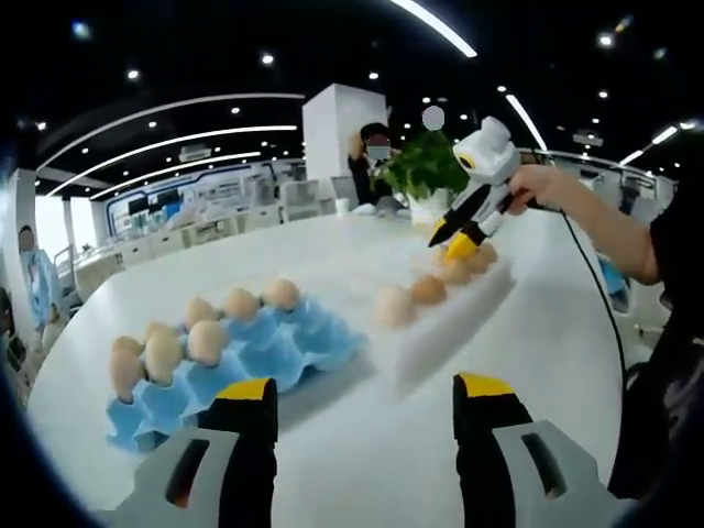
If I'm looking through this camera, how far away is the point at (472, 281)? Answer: About 0.256 m
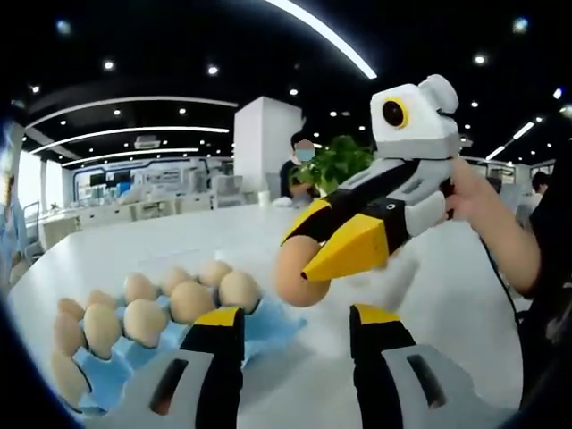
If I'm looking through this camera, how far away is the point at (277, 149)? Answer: About 3.517 m
